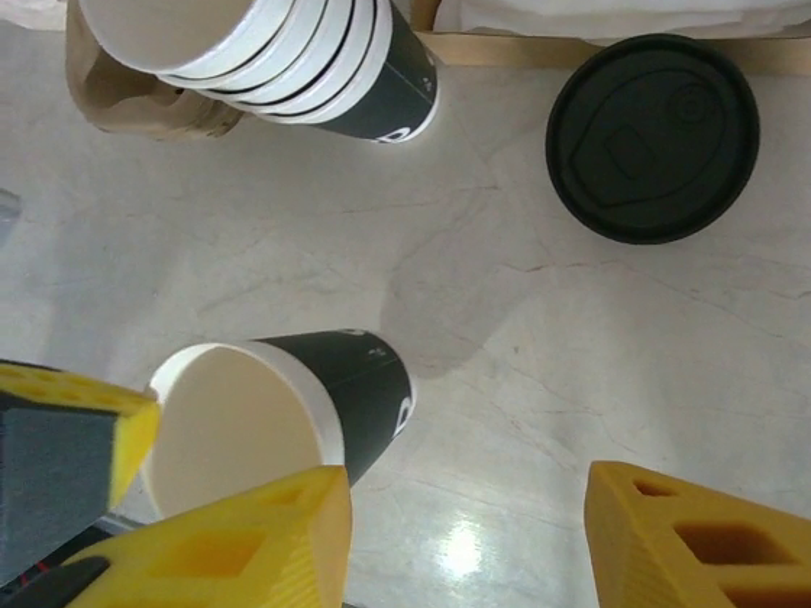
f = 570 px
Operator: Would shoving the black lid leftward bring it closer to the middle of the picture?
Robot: Yes.
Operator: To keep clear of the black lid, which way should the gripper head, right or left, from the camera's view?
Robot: Left.
